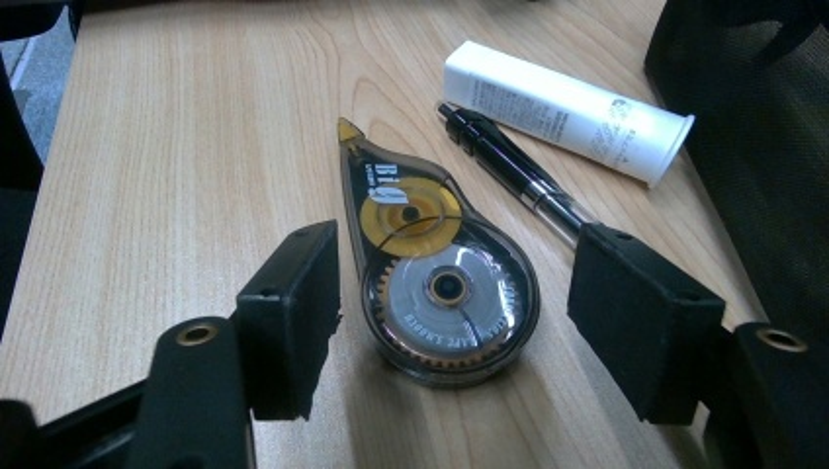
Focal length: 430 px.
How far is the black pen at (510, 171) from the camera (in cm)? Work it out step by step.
True size: about 1.3 cm
Edge pixels: (501, 182), (526, 154)
Apparent size = sqrt((526 - 501)^2 + (182 - 154)^2) = 38 px
Depth = focal length * true size / apparent size = 430 * 1.3 / 38 = 14.7 cm
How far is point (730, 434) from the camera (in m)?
0.062
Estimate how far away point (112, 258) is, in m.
0.137
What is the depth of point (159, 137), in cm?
16.8
